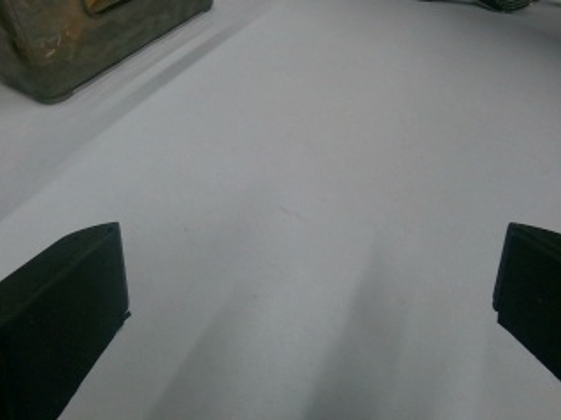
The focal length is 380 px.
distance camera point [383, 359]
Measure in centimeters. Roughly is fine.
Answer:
Roughly 13cm from the viewpoint.
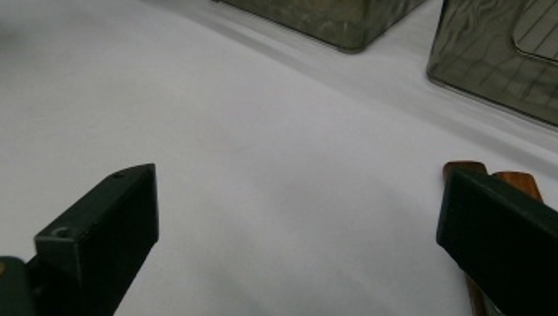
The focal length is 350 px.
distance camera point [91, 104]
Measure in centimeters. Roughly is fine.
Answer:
Roughly 21cm from the viewpoint.
